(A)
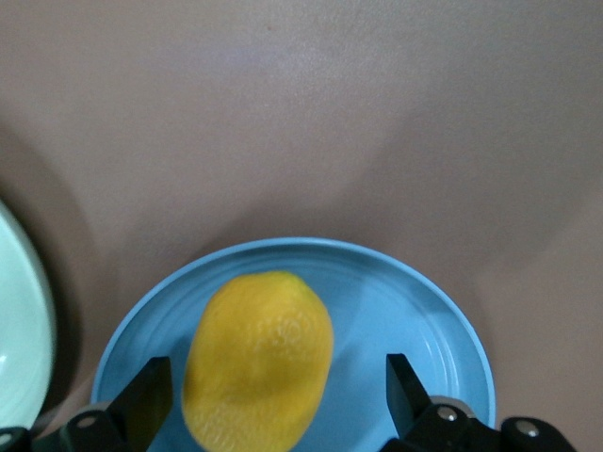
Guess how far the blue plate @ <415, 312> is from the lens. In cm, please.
18.4 cm

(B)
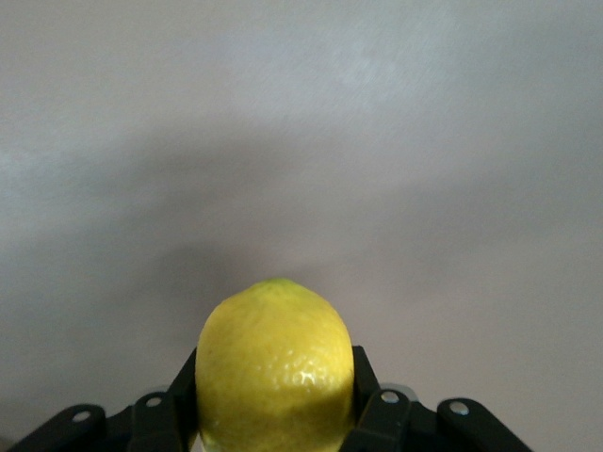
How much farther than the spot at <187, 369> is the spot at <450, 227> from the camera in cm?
12.6 cm

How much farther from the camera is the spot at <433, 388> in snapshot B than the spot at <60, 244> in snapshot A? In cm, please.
12.6 cm

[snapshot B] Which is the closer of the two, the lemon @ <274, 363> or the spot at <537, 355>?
the lemon @ <274, 363>

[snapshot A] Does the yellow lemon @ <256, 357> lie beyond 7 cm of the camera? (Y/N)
Y

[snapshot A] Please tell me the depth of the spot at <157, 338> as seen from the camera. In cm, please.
18.0 cm

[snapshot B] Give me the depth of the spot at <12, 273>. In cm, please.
24.9 cm

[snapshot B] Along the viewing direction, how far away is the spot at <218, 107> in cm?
22.6 cm

